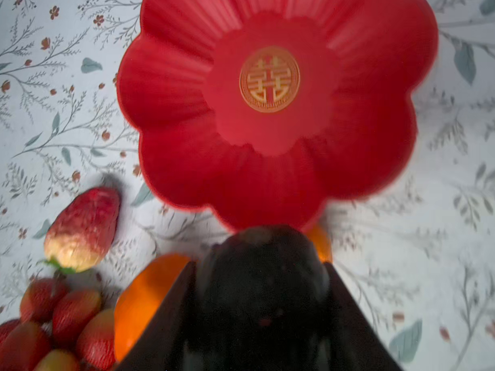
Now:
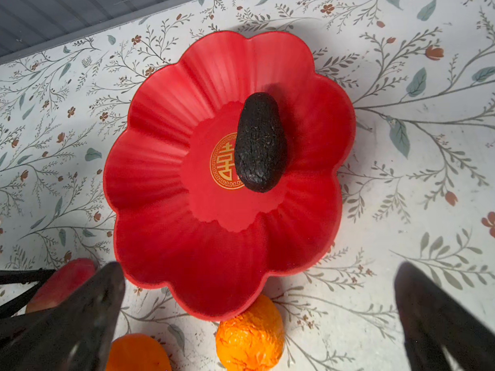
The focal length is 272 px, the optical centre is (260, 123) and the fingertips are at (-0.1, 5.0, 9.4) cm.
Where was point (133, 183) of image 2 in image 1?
[152, 100]
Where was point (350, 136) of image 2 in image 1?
[431, 54]
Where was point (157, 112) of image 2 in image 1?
[174, 17]
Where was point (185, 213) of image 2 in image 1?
[213, 135]
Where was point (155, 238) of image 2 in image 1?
[184, 159]
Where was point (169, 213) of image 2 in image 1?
[195, 134]
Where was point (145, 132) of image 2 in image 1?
[161, 41]
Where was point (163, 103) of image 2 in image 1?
[182, 6]
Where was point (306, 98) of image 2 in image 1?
[369, 7]
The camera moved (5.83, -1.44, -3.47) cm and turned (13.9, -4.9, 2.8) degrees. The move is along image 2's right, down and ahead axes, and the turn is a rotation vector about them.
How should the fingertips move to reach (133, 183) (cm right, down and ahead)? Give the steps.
Match in image 1: (152, 100)
Lens distortion: small
With the camera's turn undone = (152, 100) rotated by (-13.9, 4.9, -2.8) degrees = (178, 171)
Parallax in x = 178 - 133 = 45 px
Pixels from centre = 178 - 260 = -82 px
Depth = (focal length * move right - pixels from centre * move ahead) / parallax = (272 * 5.83 - (-82) * (-3.47)) / 45 = (1585.76 - 284.54) / 45 = 1301.22 / 45 = 28.9 cm
Right of the camera: about -13.5 cm
Down from the camera: about 6.0 cm
From the fingertips = (right, down, depth) - fingertips = (-13.5, 6.0, 28.9) - (-0.1, 5.0, 9.4) = (-13.4, 1.0, 19.5) cm
Would the fingertips close on that exact spot? no
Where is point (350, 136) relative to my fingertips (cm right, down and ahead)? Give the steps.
Match in image 1: (431, 54)
Lens distortion: small
With the camera's turn undone = (431, 54) rotated by (-13.9, 4.9, -2.8) degrees = (456, 110)
Parallax in x = 456 - 350 = 106 px
Pixels from centre = 456 - 260 = 196 px
Depth = (focal length * move right - pixels from centre * move ahead) / parallax = (272 * 5.83 - 196 * (-3.47)) / 106 = (1585.76 - (-680.12)) / 106 = 2265.88 / 106 = 21.4 cm
Right of the camera = (x - centre x) * depth / focal length = (350 - 260) * 21.4 / 272 = 7.1 cm
Down from the camera = (y - centre y) * depth / focal length = (136 - 123) * 21.4 / 272 = 1.0 cm
From the fingertips = (right, down, depth) - fingertips = (7.1, 1.0, 21.4) - (-0.1, 5.0, 9.4) = (7.2, -4.0, 12.0) cm
Would the fingertips close on that exact spot? no
